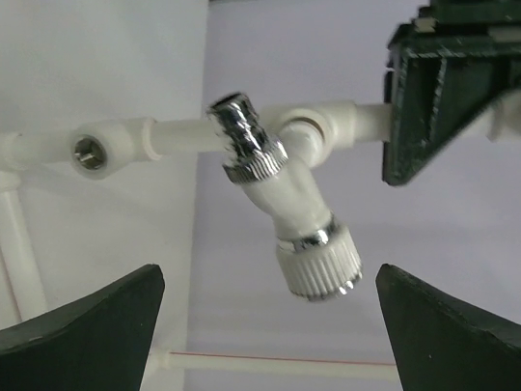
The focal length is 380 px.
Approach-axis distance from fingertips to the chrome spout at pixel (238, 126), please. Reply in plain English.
In the pointing direction, the distance still to close between the jaws and the chrome spout at pixel (238, 126) is 1.3 in.
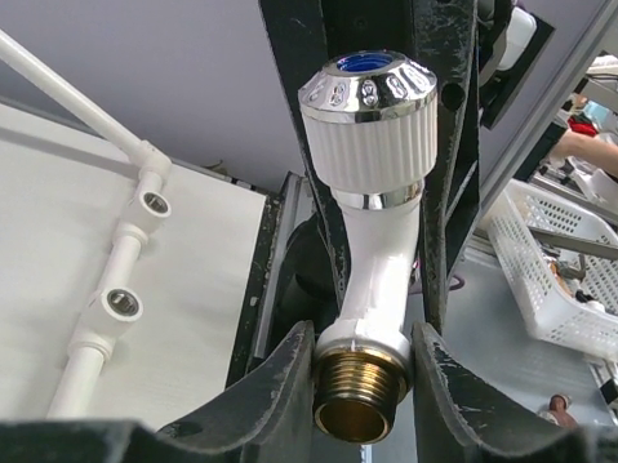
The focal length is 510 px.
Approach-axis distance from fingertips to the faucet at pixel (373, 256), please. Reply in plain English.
In the pointing direction, the distance still to close between the jaws and the faucet at pixel (373, 256) is 0.9 in.
